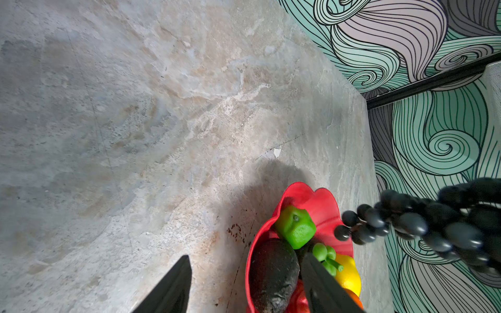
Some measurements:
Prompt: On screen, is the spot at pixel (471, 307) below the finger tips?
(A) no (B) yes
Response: (B)

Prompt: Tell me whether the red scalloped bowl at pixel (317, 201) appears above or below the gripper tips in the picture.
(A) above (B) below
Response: (A)

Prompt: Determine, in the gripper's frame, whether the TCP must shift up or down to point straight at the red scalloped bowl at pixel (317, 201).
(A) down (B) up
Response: (A)

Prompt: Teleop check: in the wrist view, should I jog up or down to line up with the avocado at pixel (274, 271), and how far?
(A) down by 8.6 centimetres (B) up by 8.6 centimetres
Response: (A)

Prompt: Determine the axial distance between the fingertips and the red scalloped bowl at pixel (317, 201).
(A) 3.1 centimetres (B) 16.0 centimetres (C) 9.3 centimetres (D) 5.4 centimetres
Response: (B)

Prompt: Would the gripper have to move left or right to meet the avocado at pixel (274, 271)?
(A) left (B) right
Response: (B)

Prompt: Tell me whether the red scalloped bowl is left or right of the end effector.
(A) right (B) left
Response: (A)

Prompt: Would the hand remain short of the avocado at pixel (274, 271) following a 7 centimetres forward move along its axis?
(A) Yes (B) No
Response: (B)

